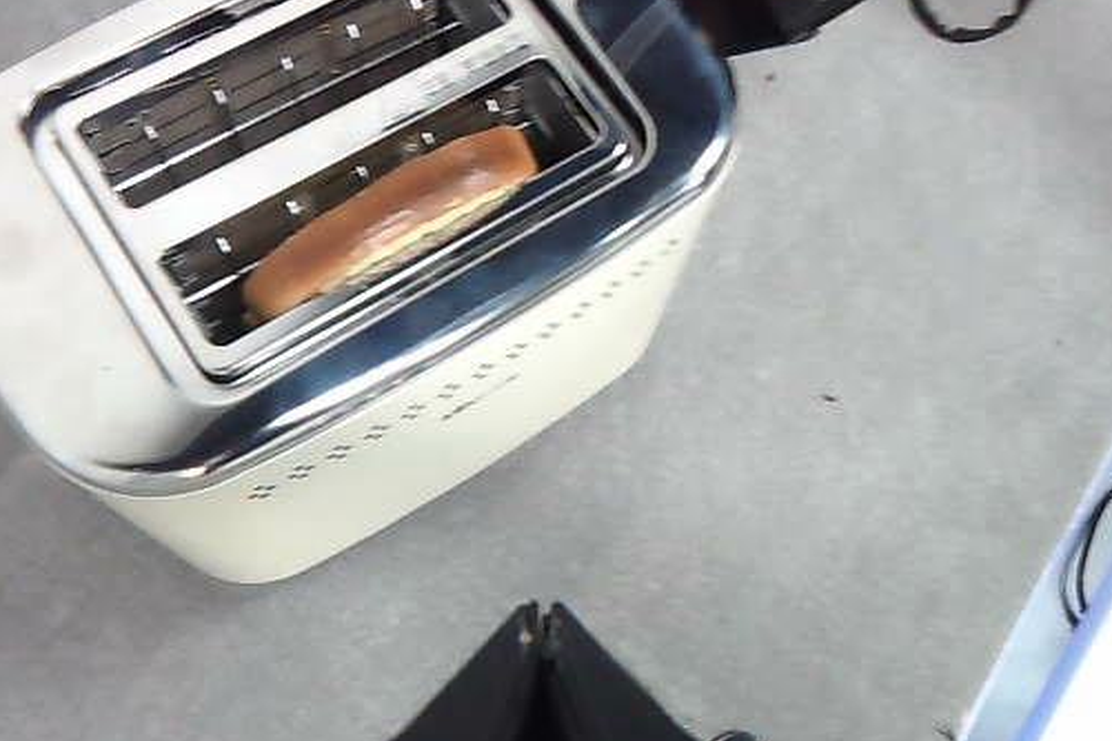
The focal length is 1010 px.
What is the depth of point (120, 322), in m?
0.291
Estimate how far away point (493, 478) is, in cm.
47.3
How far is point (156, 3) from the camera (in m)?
0.328
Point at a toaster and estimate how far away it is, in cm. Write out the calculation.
Location: (103, 194)
Opposite edges: (5, 411), (680, 12)
Apparent span = sqrt((680 - 5)^2 + (411 - 12)^2) = 784 px
Real span ≈ 24.7 cm
Depth = focal length * real span / apparent span = 1010 * 24.7 / 784 = 31.8 cm
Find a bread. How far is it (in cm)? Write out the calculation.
Location: (431, 198)
Opposite edges: (244, 293), (532, 149)
Apparent span = sqrt((532 - 244)^2 + (293 - 149)^2) = 322 px
Real span ≈ 9.7 cm
Depth = focal length * real span / apparent span = 1010 * 9.7 / 322 = 30.4 cm
